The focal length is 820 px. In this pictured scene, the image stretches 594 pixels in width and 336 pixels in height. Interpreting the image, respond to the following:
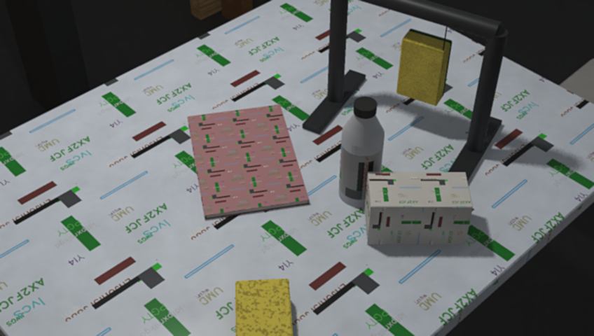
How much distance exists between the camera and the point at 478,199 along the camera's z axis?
1.150m

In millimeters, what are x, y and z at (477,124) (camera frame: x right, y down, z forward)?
(258, -62, 1168)

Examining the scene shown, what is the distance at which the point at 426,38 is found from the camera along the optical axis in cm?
115.5

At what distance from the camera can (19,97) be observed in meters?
2.748

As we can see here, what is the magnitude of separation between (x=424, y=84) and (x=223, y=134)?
307 mm

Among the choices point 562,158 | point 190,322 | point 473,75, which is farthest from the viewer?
point 473,75

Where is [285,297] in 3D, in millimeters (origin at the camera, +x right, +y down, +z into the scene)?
(-14, 154, 977)

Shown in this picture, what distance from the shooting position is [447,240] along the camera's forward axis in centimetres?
108.2

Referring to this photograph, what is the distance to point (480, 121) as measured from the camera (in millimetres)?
1162

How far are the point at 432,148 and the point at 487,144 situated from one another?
0.268 ft

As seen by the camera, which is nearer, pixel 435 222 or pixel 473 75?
pixel 435 222

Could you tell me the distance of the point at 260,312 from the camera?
961mm

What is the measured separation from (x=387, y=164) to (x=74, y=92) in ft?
5.247

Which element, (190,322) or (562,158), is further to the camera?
(562,158)

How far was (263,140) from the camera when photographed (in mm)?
1226

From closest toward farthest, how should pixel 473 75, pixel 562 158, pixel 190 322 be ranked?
1. pixel 190 322
2. pixel 562 158
3. pixel 473 75

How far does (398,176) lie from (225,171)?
25.7 cm

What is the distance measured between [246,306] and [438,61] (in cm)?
44.5

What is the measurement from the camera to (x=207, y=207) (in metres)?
1.125

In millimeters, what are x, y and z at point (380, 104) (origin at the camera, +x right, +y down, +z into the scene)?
(132, -101, 1302)

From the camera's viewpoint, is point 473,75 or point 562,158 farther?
point 473,75

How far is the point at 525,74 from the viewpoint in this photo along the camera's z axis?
4.461ft

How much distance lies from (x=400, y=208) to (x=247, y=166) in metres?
0.254
